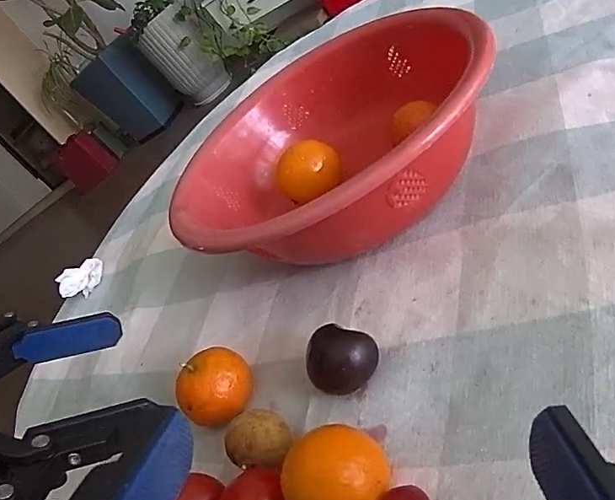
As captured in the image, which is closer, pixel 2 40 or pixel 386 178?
pixel 386 178

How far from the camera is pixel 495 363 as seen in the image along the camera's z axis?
175mm

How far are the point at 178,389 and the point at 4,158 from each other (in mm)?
3769

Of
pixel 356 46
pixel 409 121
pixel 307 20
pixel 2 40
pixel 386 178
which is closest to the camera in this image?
pixel 386 178

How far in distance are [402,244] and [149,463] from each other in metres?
0.179

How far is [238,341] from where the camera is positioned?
0.277 m

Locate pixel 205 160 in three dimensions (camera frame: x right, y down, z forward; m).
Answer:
(-0.065, -0.057, 0.321)

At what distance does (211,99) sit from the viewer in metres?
2.452

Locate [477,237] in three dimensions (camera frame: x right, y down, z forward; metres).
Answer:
(0.074, -0.006, 0.218)

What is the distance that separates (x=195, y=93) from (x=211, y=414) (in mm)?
2423

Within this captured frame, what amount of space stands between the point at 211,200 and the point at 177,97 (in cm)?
257.8

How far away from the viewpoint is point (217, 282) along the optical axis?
12.92 inches

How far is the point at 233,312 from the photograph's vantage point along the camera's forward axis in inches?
11.65

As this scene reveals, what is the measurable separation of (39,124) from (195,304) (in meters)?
3.185

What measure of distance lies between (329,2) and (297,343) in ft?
7.084

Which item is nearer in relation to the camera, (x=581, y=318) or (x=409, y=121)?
(x=581, y=318)

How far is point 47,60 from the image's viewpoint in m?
2.859

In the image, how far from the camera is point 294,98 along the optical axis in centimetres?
34.7

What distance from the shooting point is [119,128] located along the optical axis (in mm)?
2862

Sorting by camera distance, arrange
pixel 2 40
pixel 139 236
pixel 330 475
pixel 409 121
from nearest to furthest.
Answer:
pixel 330 475 → pixel 409 121 → pixel 139 236 → pixel 2 40

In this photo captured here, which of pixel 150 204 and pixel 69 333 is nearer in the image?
pixel 69 333

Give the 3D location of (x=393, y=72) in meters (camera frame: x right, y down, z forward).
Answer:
(0.054, -0.116, 0.320)

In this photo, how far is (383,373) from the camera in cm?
20.4
